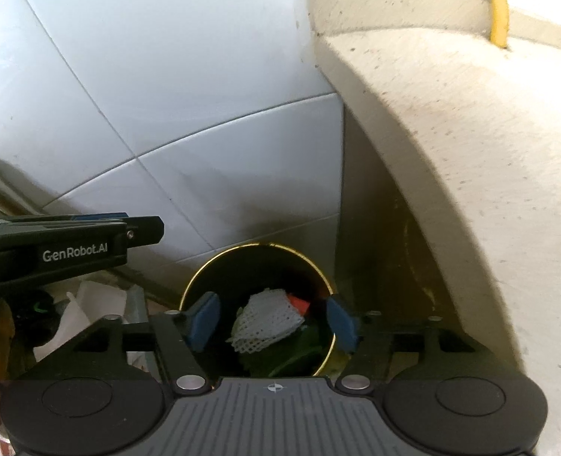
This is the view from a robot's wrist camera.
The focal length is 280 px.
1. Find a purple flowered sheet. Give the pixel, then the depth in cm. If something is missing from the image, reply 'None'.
None
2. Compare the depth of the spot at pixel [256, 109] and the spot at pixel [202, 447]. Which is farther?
spot at pixel [256, 109]
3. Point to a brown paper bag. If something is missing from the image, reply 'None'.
None
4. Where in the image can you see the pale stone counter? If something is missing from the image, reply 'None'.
[444, 139]
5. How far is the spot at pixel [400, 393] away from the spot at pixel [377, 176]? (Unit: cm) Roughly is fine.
25
